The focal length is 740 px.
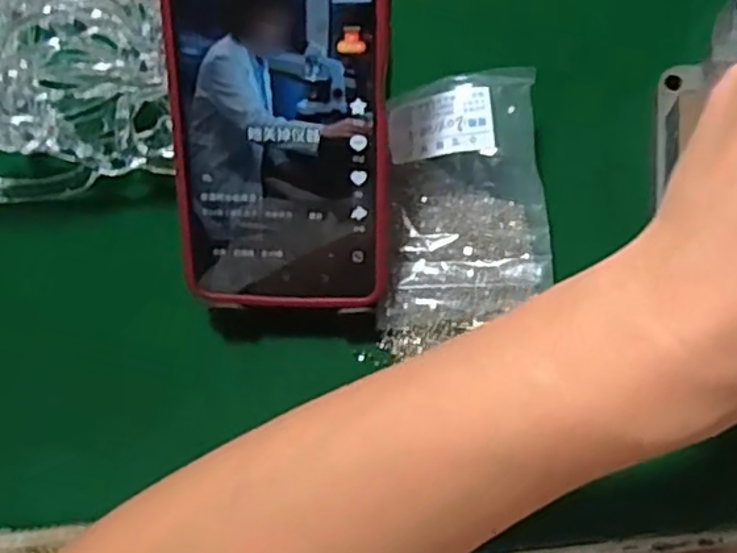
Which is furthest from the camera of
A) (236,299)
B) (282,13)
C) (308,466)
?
(236,299)

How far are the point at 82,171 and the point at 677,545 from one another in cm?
29.4

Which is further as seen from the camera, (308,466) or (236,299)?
(236,299)

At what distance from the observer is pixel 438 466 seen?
7.52 inches

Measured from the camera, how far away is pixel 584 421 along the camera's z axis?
179 mm

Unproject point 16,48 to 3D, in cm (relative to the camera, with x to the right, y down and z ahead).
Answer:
(-14.8, -9.9, 33.7)

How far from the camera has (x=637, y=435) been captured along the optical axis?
0.585 feet

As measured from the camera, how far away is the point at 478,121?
311 mm

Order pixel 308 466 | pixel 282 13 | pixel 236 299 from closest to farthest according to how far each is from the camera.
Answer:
pixel 308 466 → pixel 282 13 → pixel 236 299

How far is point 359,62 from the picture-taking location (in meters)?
0.27

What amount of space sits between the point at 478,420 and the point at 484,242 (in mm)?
140

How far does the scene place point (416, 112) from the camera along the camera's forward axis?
0.32 metres

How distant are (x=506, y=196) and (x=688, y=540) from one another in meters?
0.16

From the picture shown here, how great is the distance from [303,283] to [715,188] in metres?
0.17

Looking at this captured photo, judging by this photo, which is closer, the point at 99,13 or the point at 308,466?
the point at 308,466

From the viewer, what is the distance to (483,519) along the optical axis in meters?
0.20

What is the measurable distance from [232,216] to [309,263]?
3.5cm

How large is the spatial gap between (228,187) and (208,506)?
5.01 inches

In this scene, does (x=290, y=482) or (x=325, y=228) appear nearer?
(x=290, y=482)

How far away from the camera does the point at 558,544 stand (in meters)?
0.29

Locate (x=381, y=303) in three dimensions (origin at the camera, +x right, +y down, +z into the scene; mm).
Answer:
(7, 11, 312)

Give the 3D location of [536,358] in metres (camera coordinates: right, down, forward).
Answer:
(0.044, 0.021, 0.190)

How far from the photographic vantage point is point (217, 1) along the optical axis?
27.2 cm
